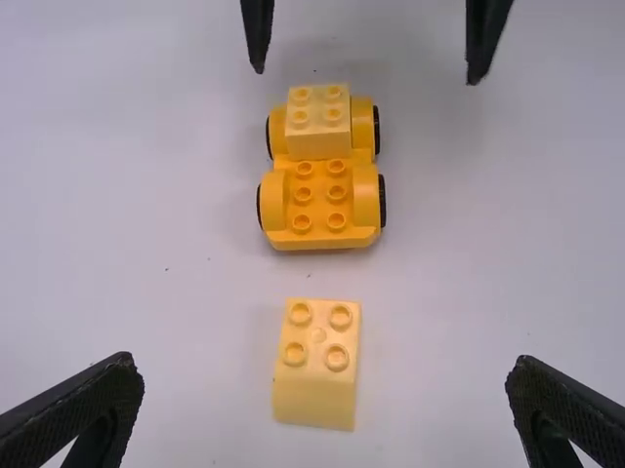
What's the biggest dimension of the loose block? about 5.0 centimetres
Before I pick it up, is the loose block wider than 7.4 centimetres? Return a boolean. false
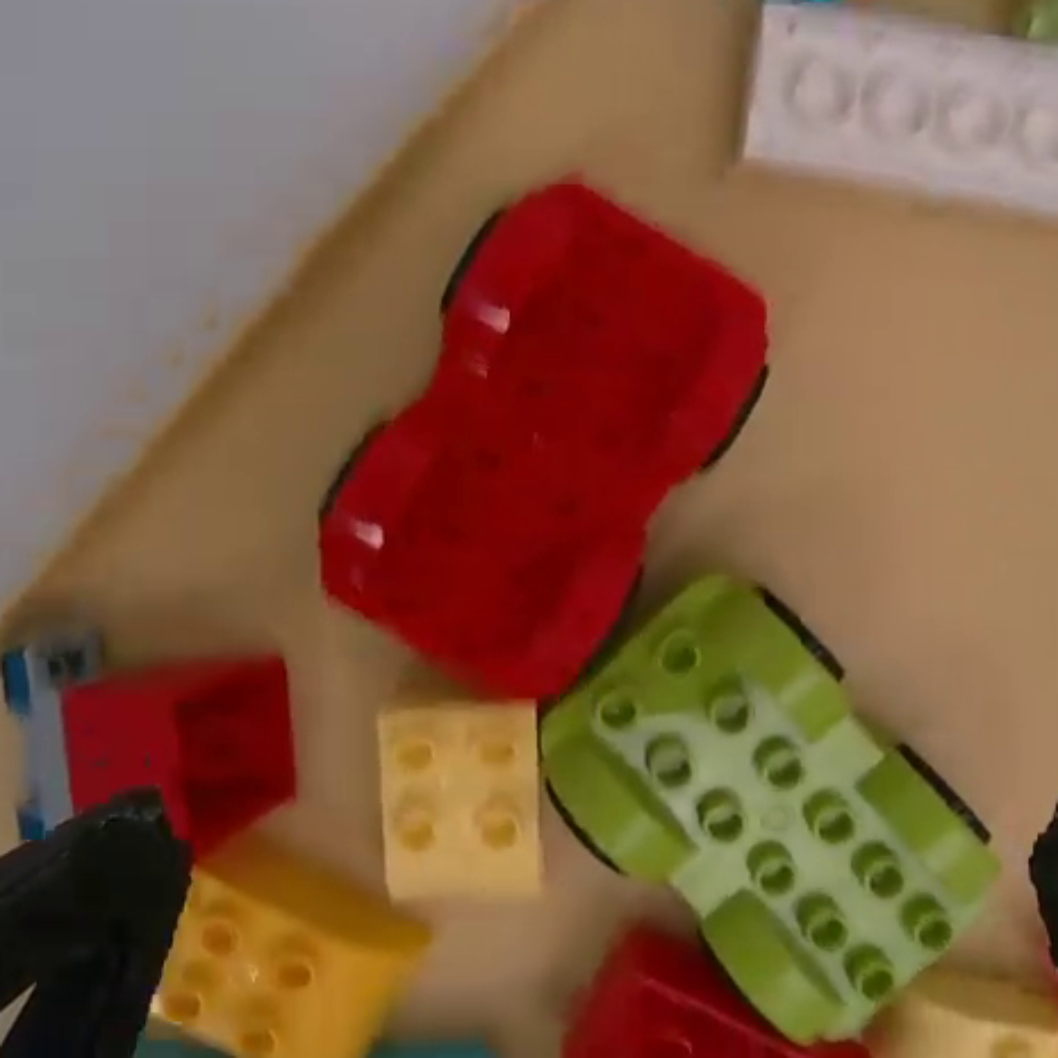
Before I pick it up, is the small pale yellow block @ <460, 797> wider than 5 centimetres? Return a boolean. false
